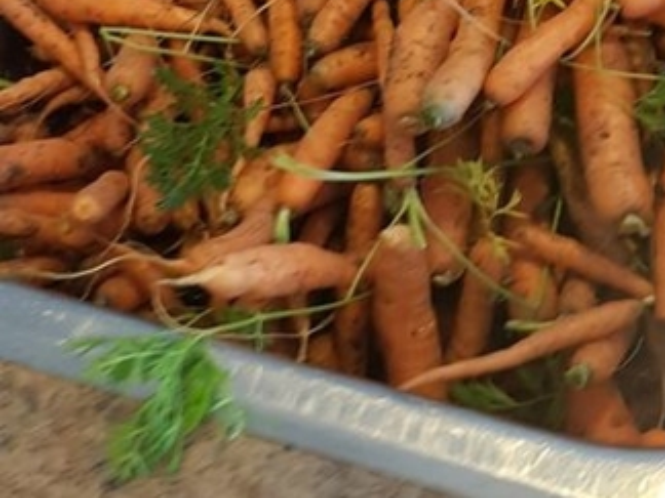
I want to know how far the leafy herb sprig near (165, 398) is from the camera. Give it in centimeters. 82.3 cm
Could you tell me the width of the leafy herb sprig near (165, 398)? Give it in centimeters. 5.7 cm
